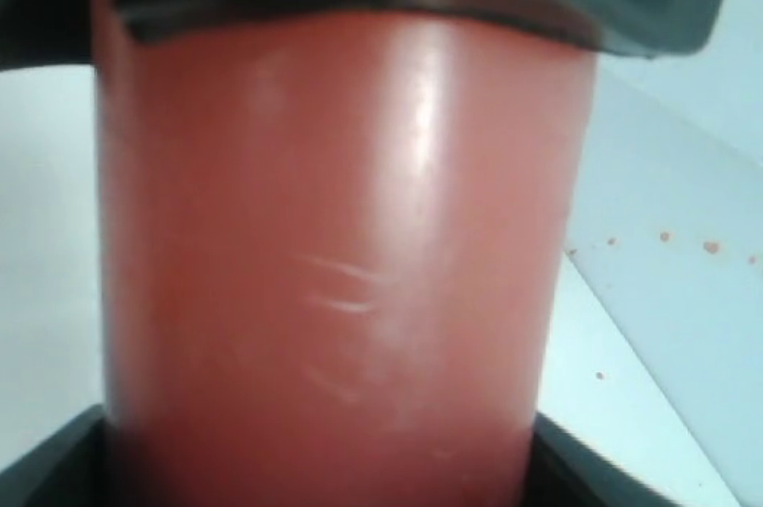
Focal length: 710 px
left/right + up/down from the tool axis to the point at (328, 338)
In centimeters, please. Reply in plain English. 0.1 centimeters to the right and 4.2 centimeters up in the tool frame.
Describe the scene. A glossy reddish cylindrical object fills the middle of the view, with dark parts at the top and lower edges. Behind it are pale, whitish surfaces. A few small reddish spots are scattered on the right side.
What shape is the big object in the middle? It is roughly cylindrical, narrowing slightly toward the bottom.
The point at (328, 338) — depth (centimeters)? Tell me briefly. About 7.8 centimeters from the camera.
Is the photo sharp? No, it looks rather soft and blurry, especially on the close-up object.
